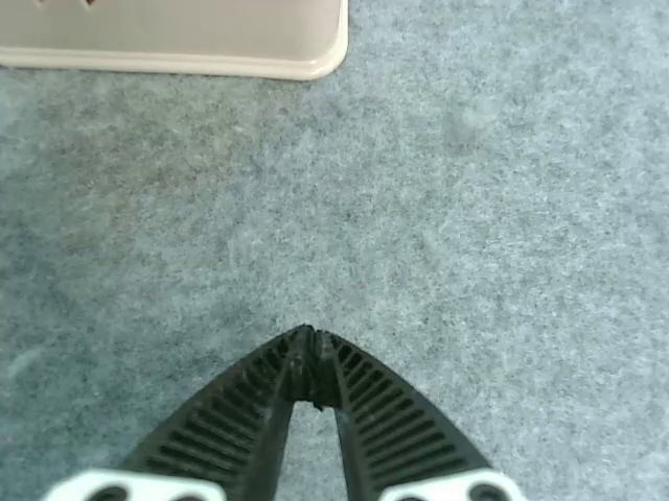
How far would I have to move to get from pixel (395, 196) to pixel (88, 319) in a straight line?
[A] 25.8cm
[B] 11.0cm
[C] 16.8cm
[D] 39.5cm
[B] 11.0cm
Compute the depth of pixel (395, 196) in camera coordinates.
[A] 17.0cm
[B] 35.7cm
[A] 17.0cm
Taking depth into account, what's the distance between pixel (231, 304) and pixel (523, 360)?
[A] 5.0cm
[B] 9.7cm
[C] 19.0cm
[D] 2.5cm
[B] 9.7cm
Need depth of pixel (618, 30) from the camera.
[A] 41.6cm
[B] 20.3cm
[B] 20.3cm
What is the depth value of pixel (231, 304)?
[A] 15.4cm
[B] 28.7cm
[A] 15.4cm
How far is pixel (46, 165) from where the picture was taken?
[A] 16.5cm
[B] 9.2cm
[A] 16.5cm
